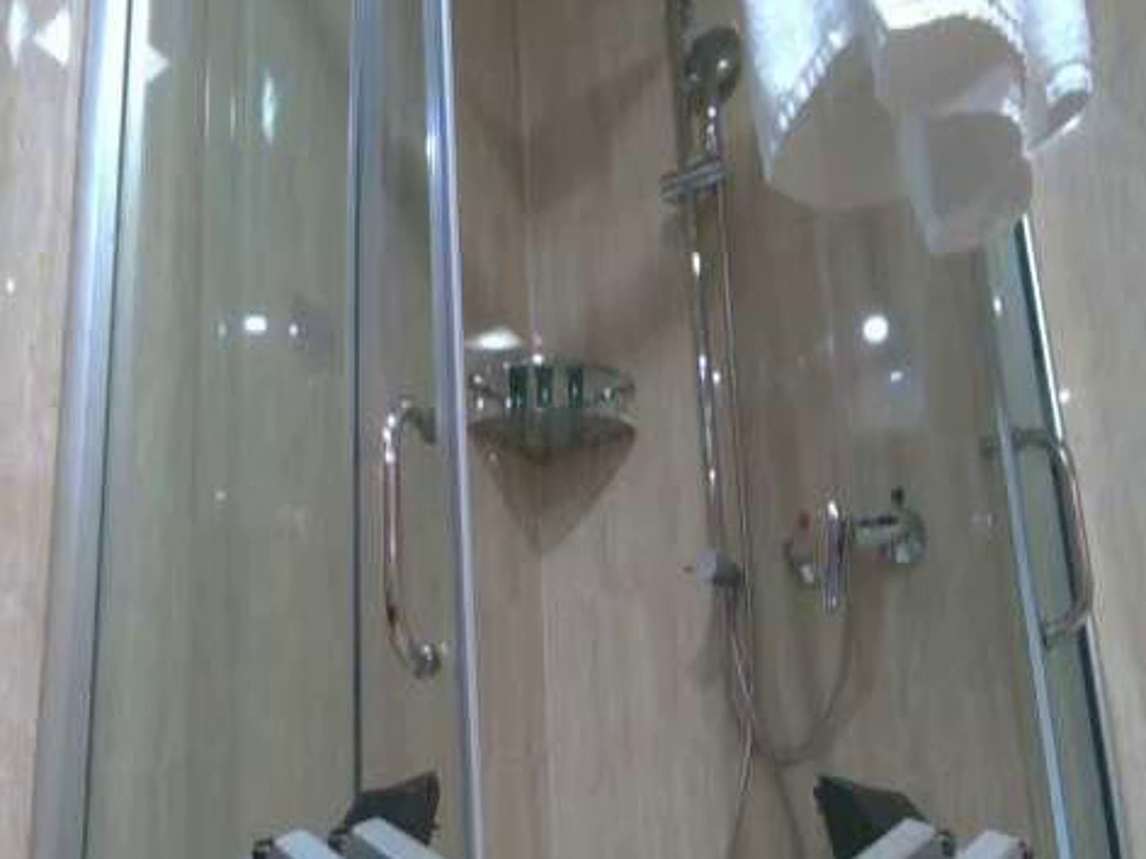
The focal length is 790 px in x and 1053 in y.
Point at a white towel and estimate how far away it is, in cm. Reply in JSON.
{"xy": [916, 64], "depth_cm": 52.5}
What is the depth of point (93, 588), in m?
0.76
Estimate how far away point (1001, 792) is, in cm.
107.2
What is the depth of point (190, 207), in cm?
78.7
